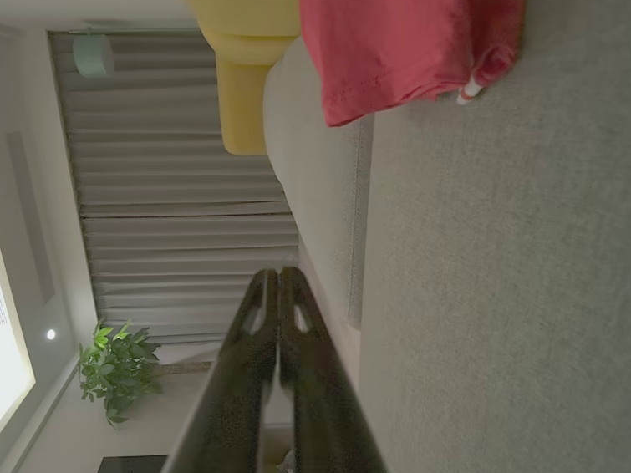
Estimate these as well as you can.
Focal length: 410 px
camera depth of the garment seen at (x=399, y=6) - 19.7 centimetres
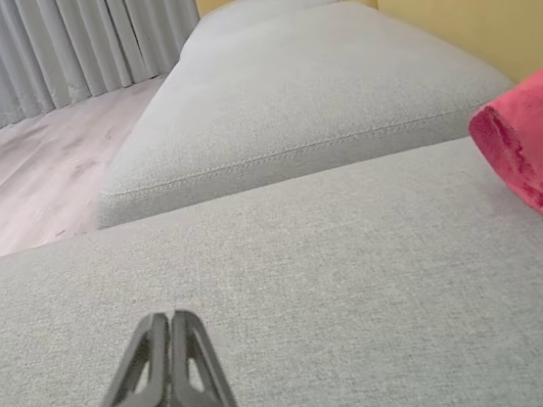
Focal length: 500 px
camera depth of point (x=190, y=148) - 67.1 centimetres
